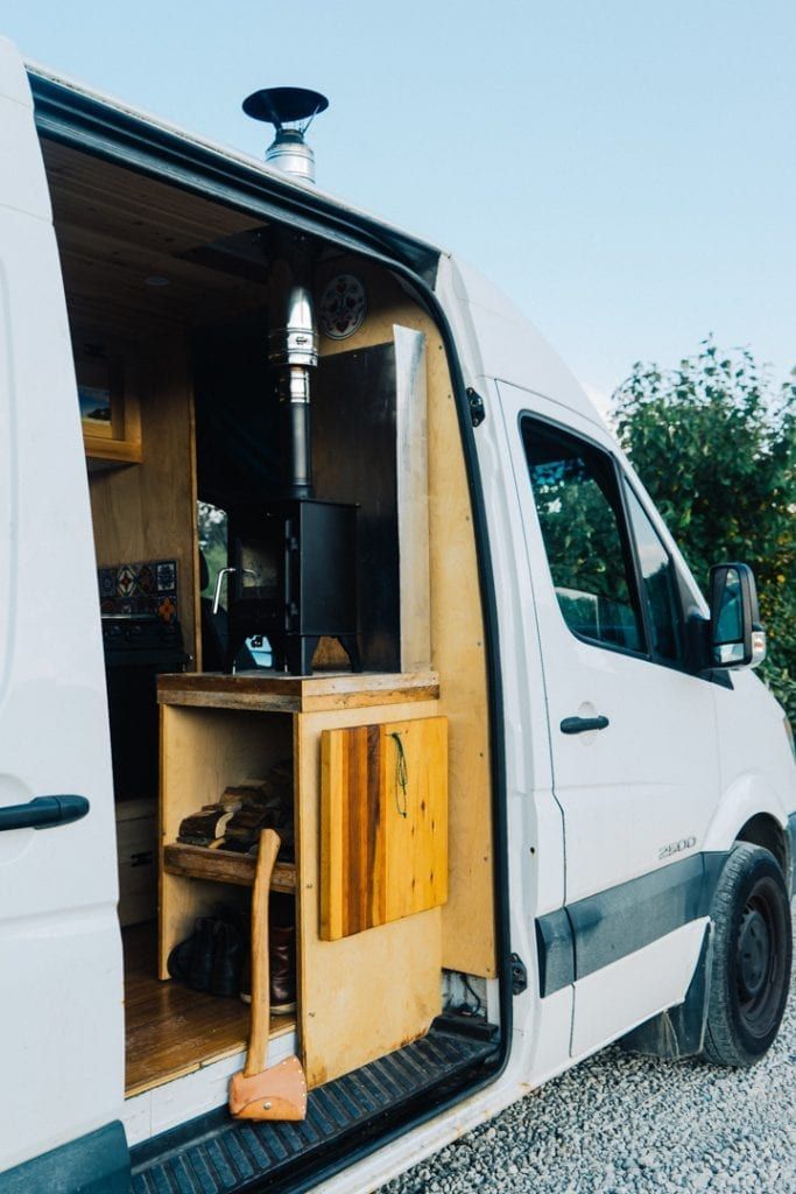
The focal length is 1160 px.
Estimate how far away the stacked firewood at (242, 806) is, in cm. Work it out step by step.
Opposite edges: (178, 827), (293, 827)
Actual size across the view ≈ 34.0 cm
Size in pixels = 293 - 178 = 115 px
Distance = focal length * actual size / size in pixels = 1160 * 34.0 / 115 = 343.0 cm
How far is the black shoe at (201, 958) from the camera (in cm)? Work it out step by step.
Opposite edges: (205, 917), (200, 991)
Actual size across the view ≈ 20.9 cm
Size in pixels = sqrt((205 - 200)^2 + (991 - 917)^2) = 74 px
Distance = focal length * actual size / size in pixels = 1160 * 20.9 / 74 = 327.6 cm
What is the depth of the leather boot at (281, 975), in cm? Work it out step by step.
Opposite edges: (282, 927), (282, 1015)
Actual size across the view ≈ 23.6 cm
Size in pixels = 1015 - 927 = 88 px
Distance = focal length * actual size / size in pixels = 1160 * 23.6 / 88 = 311.1 cm
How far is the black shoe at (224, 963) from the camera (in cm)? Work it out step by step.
Opposite edges: (230, 922), (225, 998)
Actual size across the view ≈ 21.1 cm
Size in pixels = sqrt((230 - 225)^2 + (998 - 922)^2) = 76 px
Distance = focal length * actual size / size in pixels = 1160 * 21.1 / 76 = 322.1 cm
